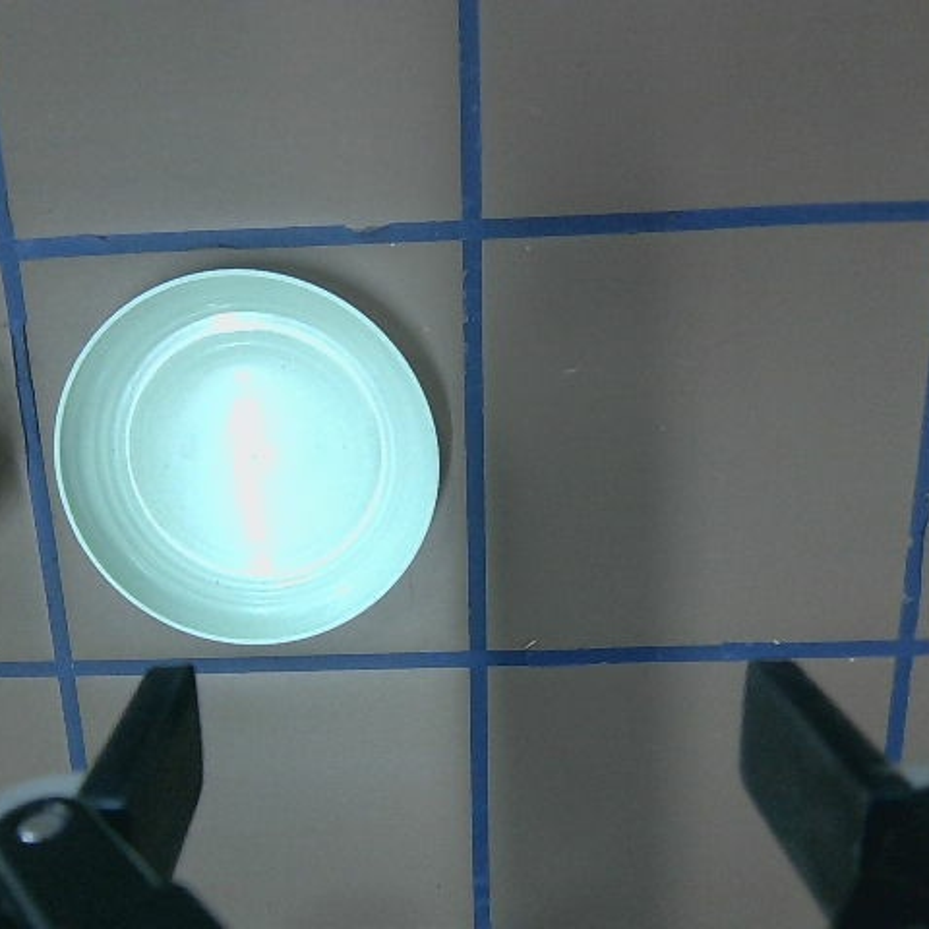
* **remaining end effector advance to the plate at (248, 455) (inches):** 12.6
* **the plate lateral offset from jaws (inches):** 4.0 left
